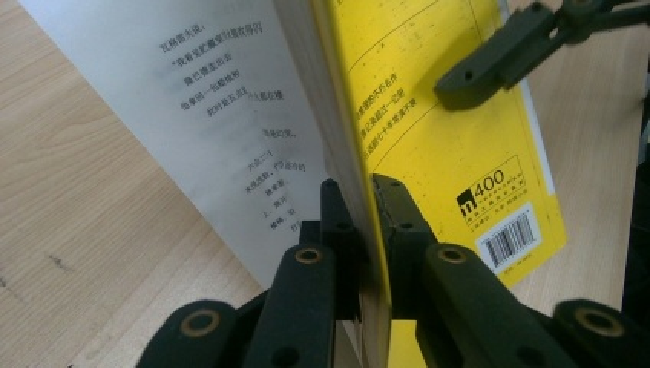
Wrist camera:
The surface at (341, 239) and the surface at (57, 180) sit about 19.7cm from each other.
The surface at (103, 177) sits 19.9cm from the camera.
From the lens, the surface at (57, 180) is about 19.3cm away.
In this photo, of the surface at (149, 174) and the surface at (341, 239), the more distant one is the surface at (149, 174).
